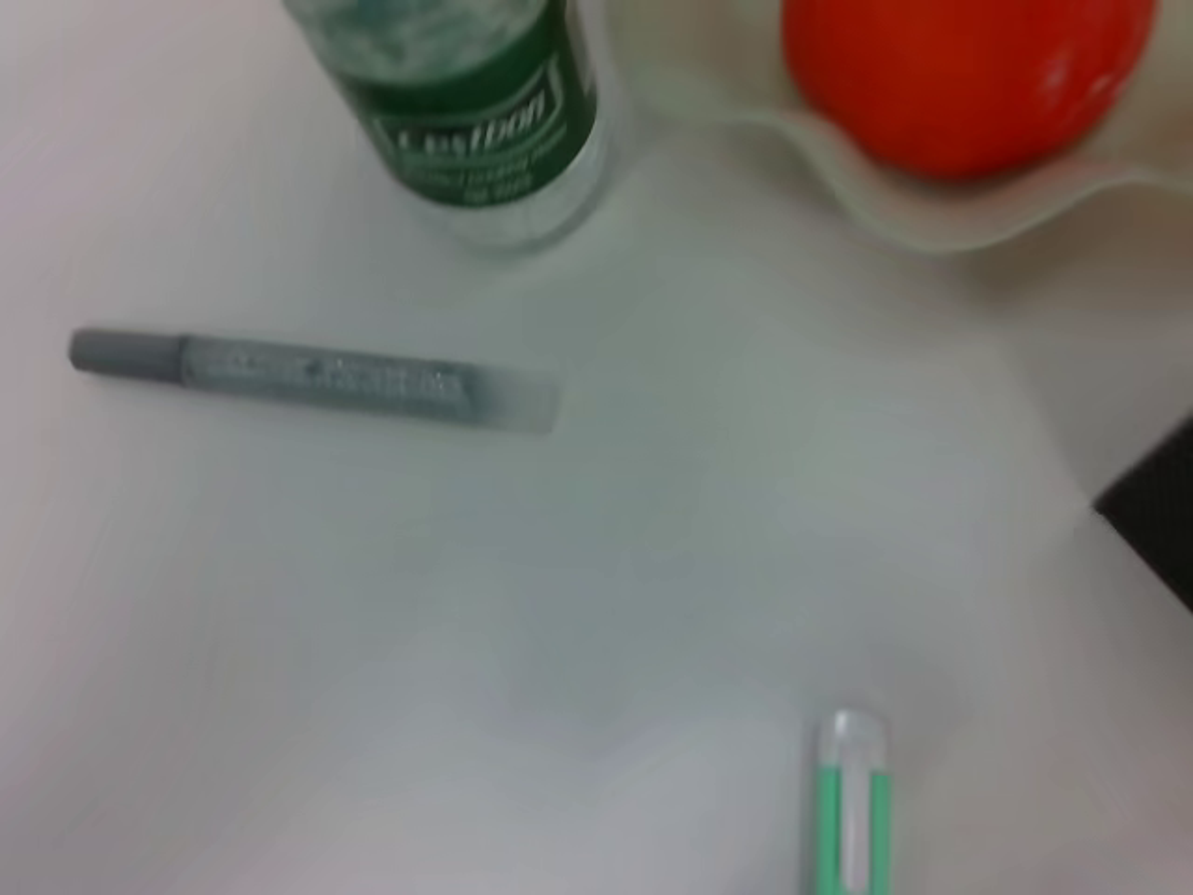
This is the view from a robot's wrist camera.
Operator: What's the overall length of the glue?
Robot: 13.2 centimeters
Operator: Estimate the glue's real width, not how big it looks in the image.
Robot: 1.5 centimeters
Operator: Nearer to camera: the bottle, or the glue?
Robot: The bottle
